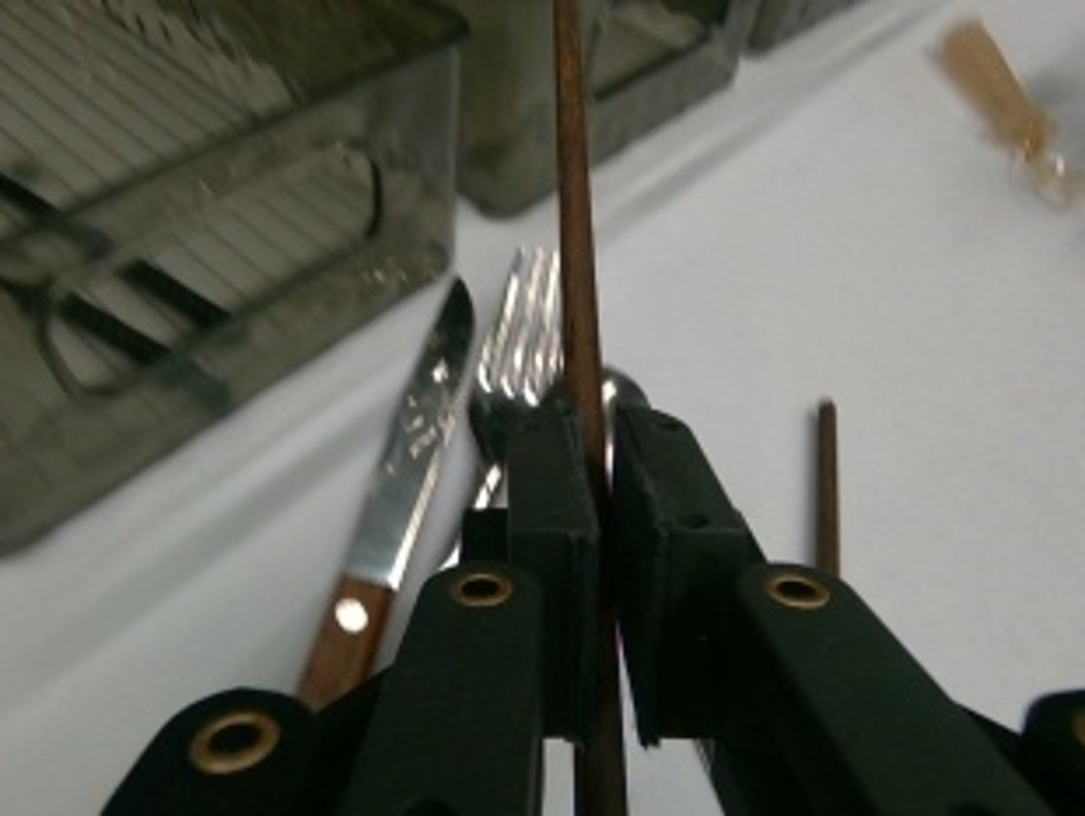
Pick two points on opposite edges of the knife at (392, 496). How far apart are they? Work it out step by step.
True size ~ 1.5 cm
Opposite edges: (367, 488), (424, 508)
Size in pixels = sqrt((424 - 367)**2 + (508 - 488)**2) = 60 px
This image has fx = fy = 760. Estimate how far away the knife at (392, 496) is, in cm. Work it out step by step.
Distance from the camera = focal length * true size / size in pixels = 760 * 1.5 / 60 = 19.0 cm
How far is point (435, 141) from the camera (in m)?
0.198
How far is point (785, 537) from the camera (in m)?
0.197
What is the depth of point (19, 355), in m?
0.142
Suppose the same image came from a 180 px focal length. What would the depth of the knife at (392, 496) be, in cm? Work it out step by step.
Distance from the camera = focal length * true size / size in pixels = 180 * 1.5 / 60 = 4.5 cm
